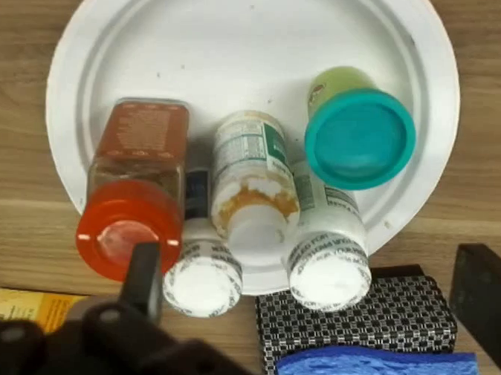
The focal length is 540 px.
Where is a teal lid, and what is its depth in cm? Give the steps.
Location: (359, 138)
Edges: (320, 178), (397, 101)
Size in the image = √((397 - 320)² + (178 - 101)²) = 109 px
Physical size ≈ 4.9 cm
Distance from the camera = focal length · physical size / size in the image = 540 · 4.9 / 109 = 24.3 cm
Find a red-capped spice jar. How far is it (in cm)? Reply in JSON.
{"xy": [141, 160], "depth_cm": 24.8}
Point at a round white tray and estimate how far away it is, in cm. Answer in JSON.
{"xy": [241, 12], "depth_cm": 28.0}
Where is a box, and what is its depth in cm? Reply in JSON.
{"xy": [363, 320], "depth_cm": 32.8}
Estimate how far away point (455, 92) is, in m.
0.280
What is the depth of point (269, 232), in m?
0.247
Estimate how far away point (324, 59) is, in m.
0.291
